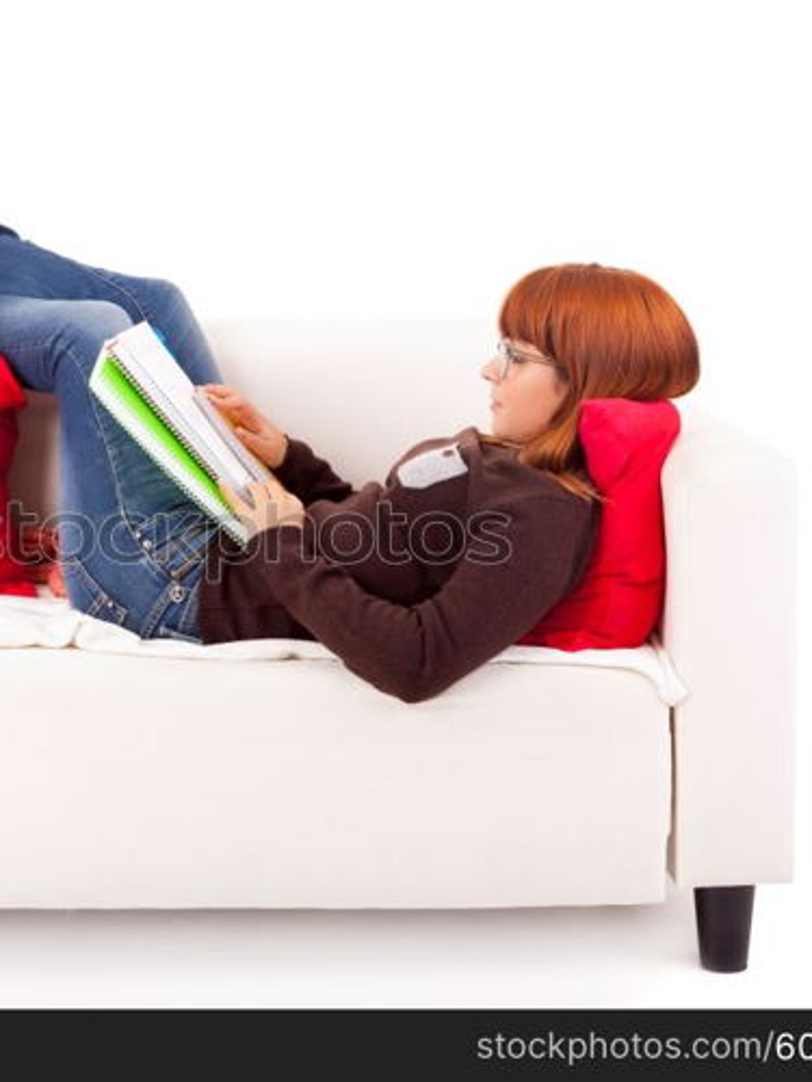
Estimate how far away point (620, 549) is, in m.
3.129
